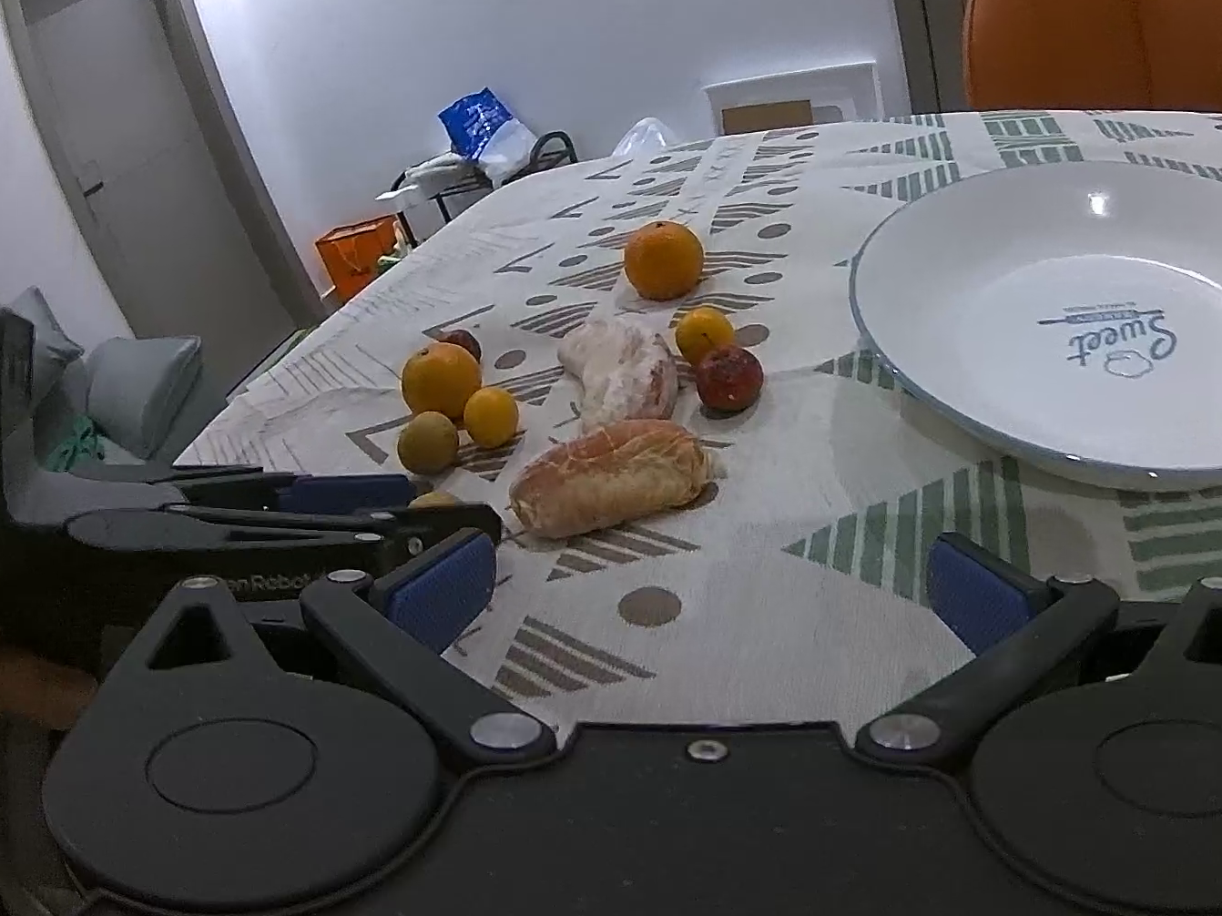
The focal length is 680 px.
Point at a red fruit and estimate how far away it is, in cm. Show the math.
Position in the image: (730, 373)
Edges: (722, 347), (738, 411)
Span in the image = sqrt((738 - 722)^2 + (411 - 347)^2) = 66 px
Actual span: about 2.5 cm
Distance = focal length * actual span / span in the image = 680 * 2.5 / 66 = 25.8 cm
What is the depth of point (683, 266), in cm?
33.7
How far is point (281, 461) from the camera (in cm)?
31.2
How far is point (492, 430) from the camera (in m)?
0.274
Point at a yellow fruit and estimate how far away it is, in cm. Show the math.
Position in the image: (493, 414)
Edges: (491, 387), (491, 448)
Span in the image = 448 - 387 = 61 px
Actual span: about 2.6 cm
Distance = focal length * actual span / span in the image = 680 * 2.6 / 61 = 29.0 cm
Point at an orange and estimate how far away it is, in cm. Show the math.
Position in the image: (665, 254)
Edges: (664, 221), (664, 300)
Span in the image = 300 - 221 = 79 px
Actual span: about 4.0 cm
Distance = focal length * actual span / span in the image = 680 * 4.0 / 79 = 34.4 cm
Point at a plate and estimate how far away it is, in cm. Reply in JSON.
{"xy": [1145, 328], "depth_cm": 22.7}
